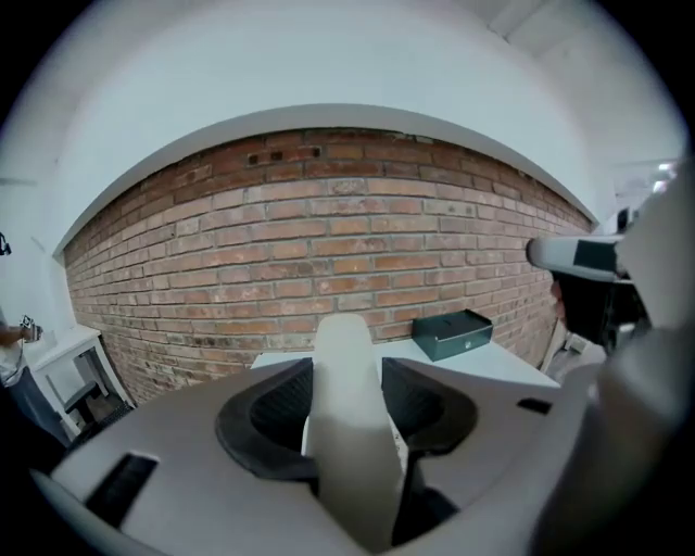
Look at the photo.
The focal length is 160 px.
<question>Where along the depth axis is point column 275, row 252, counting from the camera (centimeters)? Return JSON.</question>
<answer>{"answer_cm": 46.2}</answer>
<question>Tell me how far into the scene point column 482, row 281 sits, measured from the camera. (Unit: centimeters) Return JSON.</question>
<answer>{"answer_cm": 56.1}</answer>
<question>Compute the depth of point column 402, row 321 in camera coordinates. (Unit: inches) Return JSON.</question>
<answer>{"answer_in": 21.5}</answer>
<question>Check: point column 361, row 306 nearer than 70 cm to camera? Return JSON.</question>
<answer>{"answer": true}</answer>
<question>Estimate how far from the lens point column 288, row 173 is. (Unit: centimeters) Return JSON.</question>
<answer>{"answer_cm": 42.3}</answer>
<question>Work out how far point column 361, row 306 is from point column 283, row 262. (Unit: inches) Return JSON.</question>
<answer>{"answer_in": 10.9}</answer>
